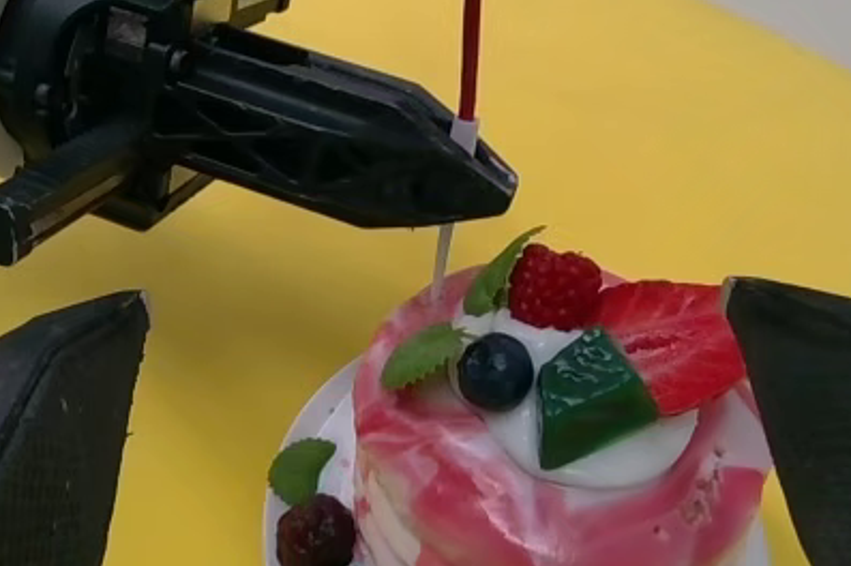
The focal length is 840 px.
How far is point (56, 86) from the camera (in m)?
0.167
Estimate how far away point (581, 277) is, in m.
0.165
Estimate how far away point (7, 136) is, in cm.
18.1
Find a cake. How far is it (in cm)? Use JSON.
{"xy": [562, 462], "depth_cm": 15.2}
